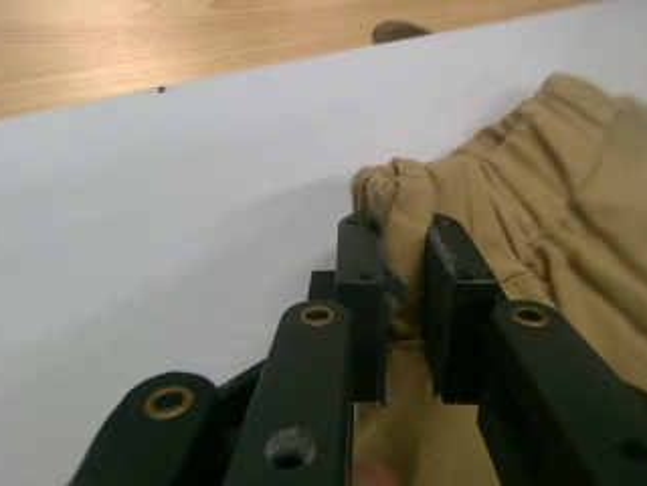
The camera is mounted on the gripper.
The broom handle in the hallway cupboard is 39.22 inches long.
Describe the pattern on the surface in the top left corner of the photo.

Light wood grain

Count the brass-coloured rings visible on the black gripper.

Three rings

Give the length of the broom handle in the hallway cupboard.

39.22 inches

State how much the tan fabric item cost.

I can't tell what the tan fabric item cost from the photo.

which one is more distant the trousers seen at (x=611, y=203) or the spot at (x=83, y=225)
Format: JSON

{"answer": "trousers seen at (x=611, y=203)"}

